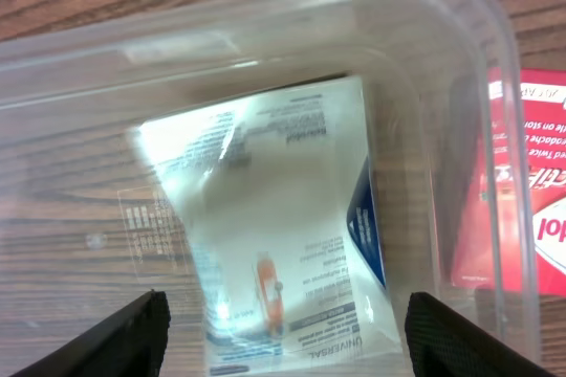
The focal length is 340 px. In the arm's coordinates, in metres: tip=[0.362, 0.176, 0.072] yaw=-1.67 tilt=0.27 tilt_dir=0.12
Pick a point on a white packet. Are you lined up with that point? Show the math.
White packet: pixel (256, 157)
Where the gripper would land: (287, 267)
Error right in the image ≈ -0.011 m
Error up in the image ≈ 0.040 m
Image right, in the arm's axes = (cos(yaw), sin(yaw)) = (cos(-1.67), sin(-1.67)) = (-0.099, -0.995)
Image up, in the arm's axes = (-sin(yaw), cos(yaw)) = (0.995, -0.099)
Move = error right × image right + error up × image up = -0.011 × (-0.099, -0.995) + 0.040 × (0.995, -0.099) = (0.041, 0.007) m
Goal = tip + move = (0.362, 0.176) + (0.041, 0.007) = (0.403, 0.183) m
Distance to move = √(0.041² + 0.007²) = 0.042 m
Lined up (within 0.02 m)? 0.042 ≥ 0.02, so no
